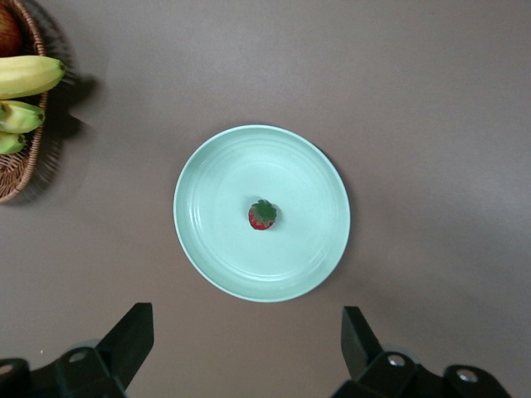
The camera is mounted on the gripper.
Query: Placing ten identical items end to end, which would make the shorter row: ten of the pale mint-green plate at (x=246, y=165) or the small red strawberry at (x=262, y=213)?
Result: The small red strawberry
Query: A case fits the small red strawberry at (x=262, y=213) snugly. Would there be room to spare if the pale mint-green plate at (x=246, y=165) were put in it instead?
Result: No
